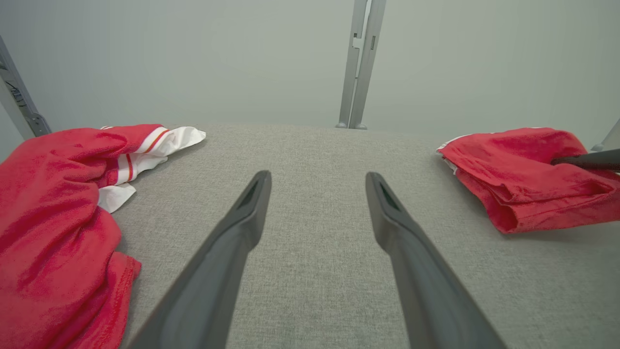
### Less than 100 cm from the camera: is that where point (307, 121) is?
Yes

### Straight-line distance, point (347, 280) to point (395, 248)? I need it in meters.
I get 0.137 m.

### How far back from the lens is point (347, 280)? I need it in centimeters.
Looks like 19.4 cm.

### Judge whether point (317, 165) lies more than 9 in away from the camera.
Yes

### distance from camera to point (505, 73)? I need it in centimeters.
Estimated at 69.6 cm.

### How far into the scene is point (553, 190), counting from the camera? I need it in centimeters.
Close to 22.2 cm.

